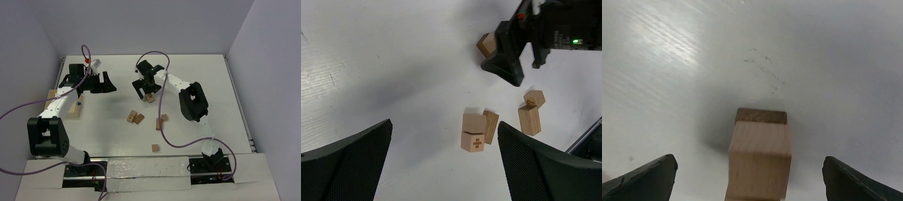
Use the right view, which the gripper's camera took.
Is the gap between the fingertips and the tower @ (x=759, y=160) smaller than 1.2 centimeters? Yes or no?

No.

